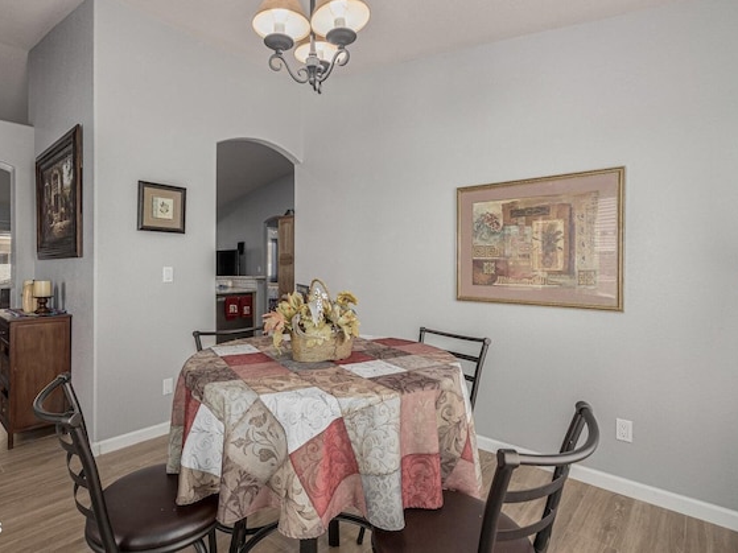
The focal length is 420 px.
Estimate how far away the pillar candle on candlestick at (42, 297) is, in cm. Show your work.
Edge pixels: (42, 280), (42, 314)
True size ≈ 25.5 cm
Apparent size = 314 − 280 = 34 px
Distance = focal length × true size ÷ apparent size = 420 × 25.5 ÷ 34 = 315.0 cm
